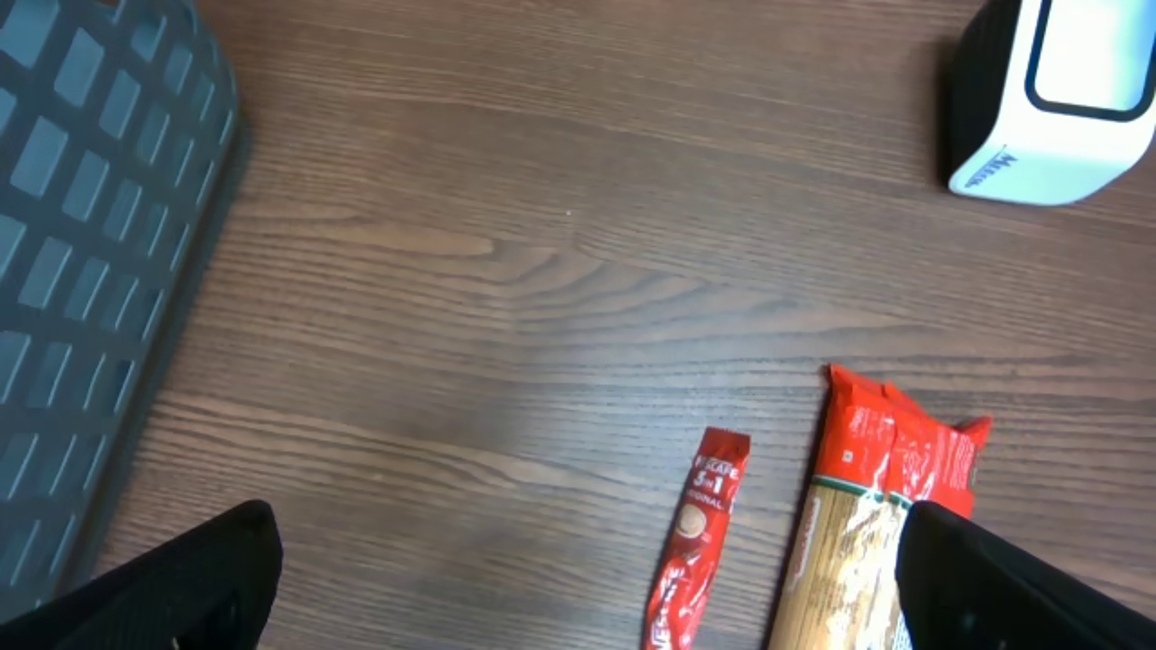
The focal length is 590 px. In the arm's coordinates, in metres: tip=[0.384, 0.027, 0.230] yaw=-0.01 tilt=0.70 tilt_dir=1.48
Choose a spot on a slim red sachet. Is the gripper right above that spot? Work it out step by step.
Slim red sachet: pixel (676, 607)
Going straight down, the gripper lands at: (550, 492)
Offset right in the picture ≈ 0.067 m
Offset up in the picture ≈ -0.058 m
Picture right, in the arm's axes = (cos(yaw), sin(yaw)) = (cos(-0.01), sin(-0.01)) = (1.000, -0.010)
Picture up, in the arm's axes = (-sin(yaw), cos(yaw)) = (0.010, 1.000)
Move = offset right × picture right + offset up × picture up = 0.067 × (1.000, -0.010) + (-0.058) × (0.010, 1.000) = (0.066, -0.059) m
Goal = tip + move = (0.384, 0.027) + (0.066, -0.059) = (0.450, -0.032) m
Length of the move = √(0.066² + (-0.059)²) = 0.089 m
Lined up (within 0.02 m)? 0.089 ≥ 0.02, so no
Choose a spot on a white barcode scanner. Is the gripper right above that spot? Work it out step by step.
White barcode scanner: pixel (1053, 82)
Going straight down, the gripper lands at: (550, 492)
Offset right in the picture ≈ 0.272 m
Offset up in the picture ≈ 0.220 m
Picture right, in the arm's axes = (cos(yaw), sin(yaw)) = (cos(-0.01), sin(-0.01)) = (1.000, -0.010)
Picture up, in the arm's axes = (-sin(yaw), cos(yaw)) = (0.010, 1.000)
Move = offset right × picture right + offset up × picture up = 0.272 × (1.000, -0.010) + 0.220 × (0.010, 1.000) = (0.274, 0.217) m
Goal = tip + move = (0.384, 0.027) + (0.274, 0.217) = (0.658, 0.244) m
Length of the move = √(0.274² + 0.217²) = 0.350 m
Lined up (within 0.02 m)? 0.350 ≥ 0.02, so no
